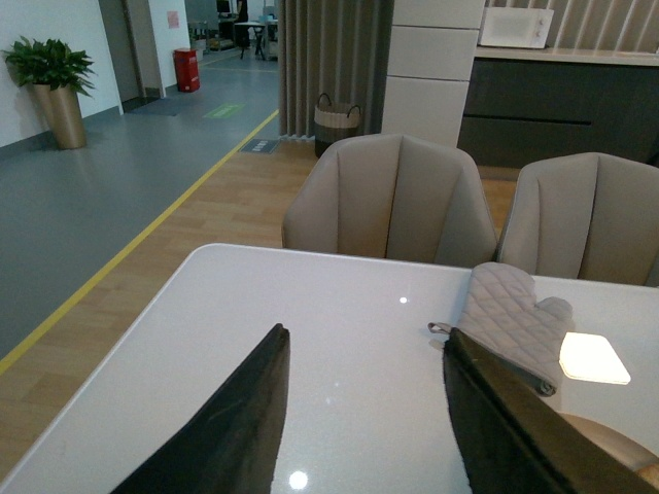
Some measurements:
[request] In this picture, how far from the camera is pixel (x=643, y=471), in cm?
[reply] The depth is 40.4cm.
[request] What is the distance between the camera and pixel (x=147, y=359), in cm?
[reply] 56.3cm, roughly.
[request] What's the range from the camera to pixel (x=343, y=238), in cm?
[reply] Estimated at 97.4cm.
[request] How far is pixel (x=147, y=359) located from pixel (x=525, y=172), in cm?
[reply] approx 79.3cm
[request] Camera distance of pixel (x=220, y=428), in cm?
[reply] About 6.6cm from the camera.
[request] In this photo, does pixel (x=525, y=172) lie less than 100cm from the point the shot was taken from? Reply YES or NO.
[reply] YES.
